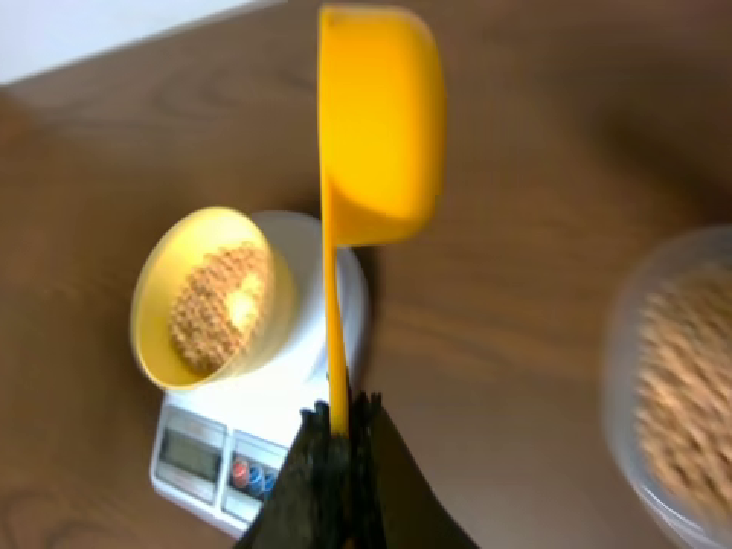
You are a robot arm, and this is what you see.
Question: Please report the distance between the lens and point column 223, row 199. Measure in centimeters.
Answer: 45.6 cm.

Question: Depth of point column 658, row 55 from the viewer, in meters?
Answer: 0.308 m.

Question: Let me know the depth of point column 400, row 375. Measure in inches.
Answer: 12.6 in.

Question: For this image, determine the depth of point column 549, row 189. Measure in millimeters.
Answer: 312 mm.

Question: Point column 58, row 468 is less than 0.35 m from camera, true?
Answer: No.

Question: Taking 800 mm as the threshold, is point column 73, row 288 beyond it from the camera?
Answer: No.

